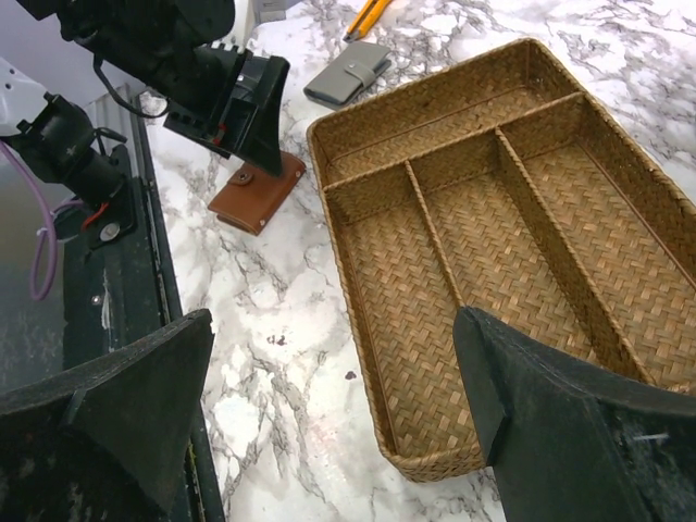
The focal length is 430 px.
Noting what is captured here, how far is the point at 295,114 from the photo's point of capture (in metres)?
0.577

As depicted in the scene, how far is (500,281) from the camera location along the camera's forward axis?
367 mm

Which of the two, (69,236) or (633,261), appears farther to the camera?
(69,236)

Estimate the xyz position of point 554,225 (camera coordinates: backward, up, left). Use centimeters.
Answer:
(-31.6, 2.9, -15.1)

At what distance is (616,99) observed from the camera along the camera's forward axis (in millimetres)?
430

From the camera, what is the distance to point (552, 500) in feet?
0.273

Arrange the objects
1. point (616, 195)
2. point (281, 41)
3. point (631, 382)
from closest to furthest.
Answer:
point (631, 382) → point (616, 195) → point (281, 41)

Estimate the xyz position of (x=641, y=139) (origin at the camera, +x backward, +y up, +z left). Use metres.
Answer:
(-0.398, 0.118, -0.274)

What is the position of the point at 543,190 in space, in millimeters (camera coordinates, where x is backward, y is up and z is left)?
(-400, 69, -181)

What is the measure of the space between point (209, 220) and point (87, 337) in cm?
19.2

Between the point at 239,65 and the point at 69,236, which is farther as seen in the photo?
the point at 69,236

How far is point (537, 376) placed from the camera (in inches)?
3.50

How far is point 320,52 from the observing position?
2.092 ft

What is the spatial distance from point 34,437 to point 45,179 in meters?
0.587

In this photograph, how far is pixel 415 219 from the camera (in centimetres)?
42.6

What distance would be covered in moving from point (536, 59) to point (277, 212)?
317 millimetres

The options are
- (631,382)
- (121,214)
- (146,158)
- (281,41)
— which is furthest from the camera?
(281,41)

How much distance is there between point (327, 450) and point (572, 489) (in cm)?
29.3

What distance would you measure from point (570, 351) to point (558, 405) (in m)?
0.276

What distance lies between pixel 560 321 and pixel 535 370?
0.903 feet

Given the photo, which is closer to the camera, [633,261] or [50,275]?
[633,261]

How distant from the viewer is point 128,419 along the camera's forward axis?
0.095m

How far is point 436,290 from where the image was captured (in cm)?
38.1
